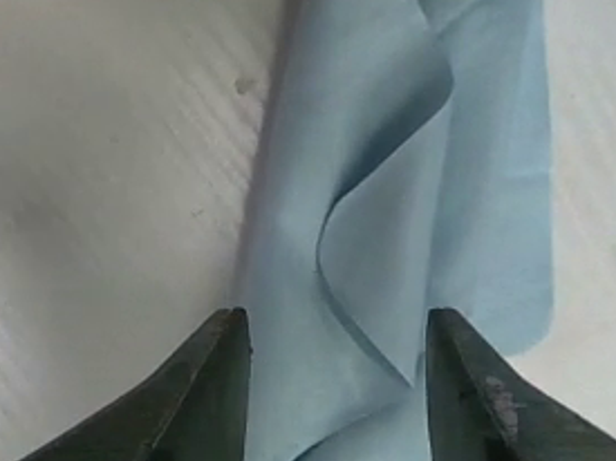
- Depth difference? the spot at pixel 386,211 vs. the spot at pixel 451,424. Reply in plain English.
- 0.071 m farther.
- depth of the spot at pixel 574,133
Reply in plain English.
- Depth: 0.196 m.
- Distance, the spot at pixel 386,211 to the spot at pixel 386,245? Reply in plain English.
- I'd say 0.007 m.
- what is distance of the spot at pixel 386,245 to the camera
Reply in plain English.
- 0.182 m or so.
